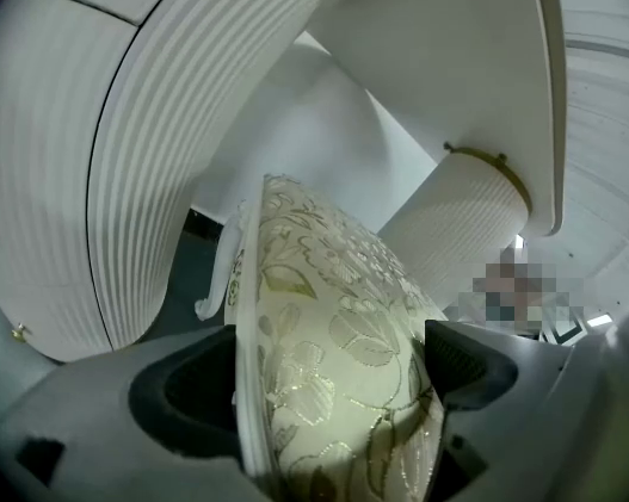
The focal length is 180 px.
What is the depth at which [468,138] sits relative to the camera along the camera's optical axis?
27.1 cm

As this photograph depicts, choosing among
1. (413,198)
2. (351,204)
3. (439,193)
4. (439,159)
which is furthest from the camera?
(351,204)

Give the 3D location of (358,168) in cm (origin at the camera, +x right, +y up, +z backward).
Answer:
(15.6, 29.7, -59.2)

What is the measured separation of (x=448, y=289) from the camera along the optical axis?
35.0 centimetres

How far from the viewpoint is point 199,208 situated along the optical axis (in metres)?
0.564

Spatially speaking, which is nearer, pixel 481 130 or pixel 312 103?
pixel 481 130

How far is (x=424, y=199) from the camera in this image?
36.5 cm

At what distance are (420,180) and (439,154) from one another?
239 millimetres

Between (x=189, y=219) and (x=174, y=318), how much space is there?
0.351 meters

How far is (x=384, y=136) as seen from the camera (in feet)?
1.741

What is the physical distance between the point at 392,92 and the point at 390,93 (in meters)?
0.011

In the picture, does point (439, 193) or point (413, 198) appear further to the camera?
point (413, 198)

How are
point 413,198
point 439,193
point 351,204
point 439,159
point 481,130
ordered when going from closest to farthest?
point 481,130
point 439,193
point 413,198
point 439,159
point 351,204

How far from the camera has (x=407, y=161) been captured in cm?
60.4

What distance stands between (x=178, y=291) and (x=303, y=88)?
26.26 inches

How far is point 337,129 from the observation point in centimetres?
49.5

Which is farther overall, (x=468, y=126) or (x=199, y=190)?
(x=199, y=190)

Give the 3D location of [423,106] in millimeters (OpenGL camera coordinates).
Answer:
(251, 342, -303)

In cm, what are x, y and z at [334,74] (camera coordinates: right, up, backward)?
(4.7, 51.8, -38.7)

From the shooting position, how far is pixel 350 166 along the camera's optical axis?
582 millimetres

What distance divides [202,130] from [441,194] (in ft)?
1.446

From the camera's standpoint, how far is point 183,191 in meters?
0.207
